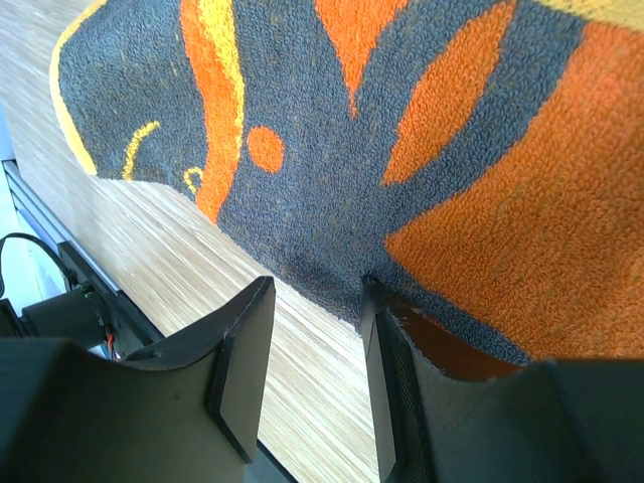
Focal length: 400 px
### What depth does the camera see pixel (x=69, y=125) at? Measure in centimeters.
18.0 centimeters

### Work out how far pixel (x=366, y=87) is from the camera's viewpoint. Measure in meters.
0.112 meters

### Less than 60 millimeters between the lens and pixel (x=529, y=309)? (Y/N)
N

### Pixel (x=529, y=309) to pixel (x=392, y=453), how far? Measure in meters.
0.052 meters

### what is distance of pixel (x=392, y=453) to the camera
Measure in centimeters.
8.9 centimeters

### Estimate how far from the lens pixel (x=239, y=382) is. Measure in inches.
3.7 inches

